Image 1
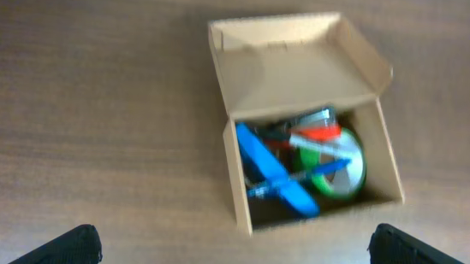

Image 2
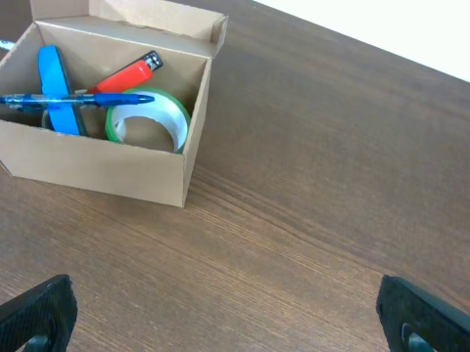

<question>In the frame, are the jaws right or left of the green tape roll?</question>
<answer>Right</answer>
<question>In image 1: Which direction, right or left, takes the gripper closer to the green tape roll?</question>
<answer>Right</answer>
